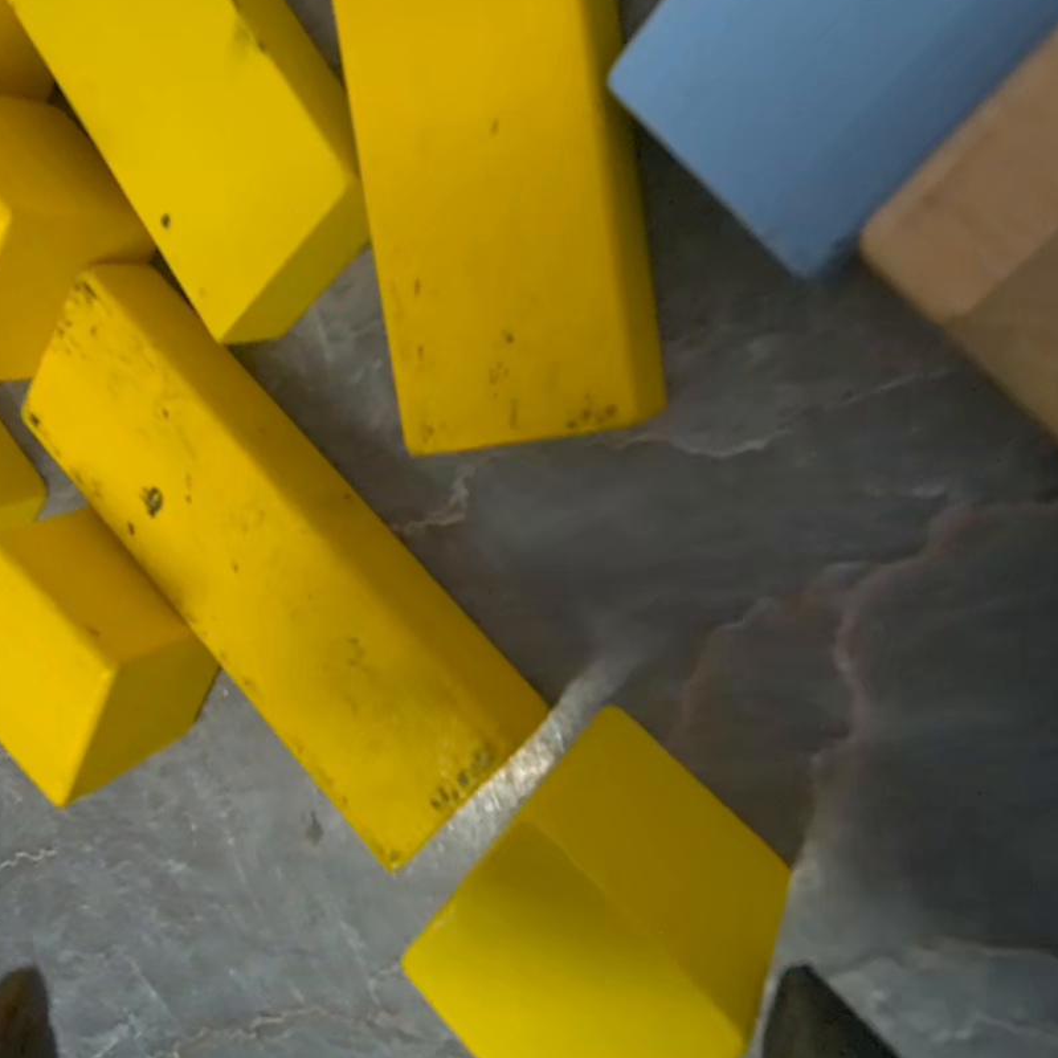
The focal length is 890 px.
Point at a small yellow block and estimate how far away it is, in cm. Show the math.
Location: (203, 92)
Opposite edges: (89, 130), (289, 8)
Size in the image = sqrt((289 - 89)**2 + (130 - 8)**2) = 234 px
Physical size ~ 3.2 cm
Depth = focal length * physical size / size in the image = 890 * 3.2 / 234 = 12.2 cm
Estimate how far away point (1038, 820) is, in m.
0.097
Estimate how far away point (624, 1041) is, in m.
0.097
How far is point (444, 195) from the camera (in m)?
0.101
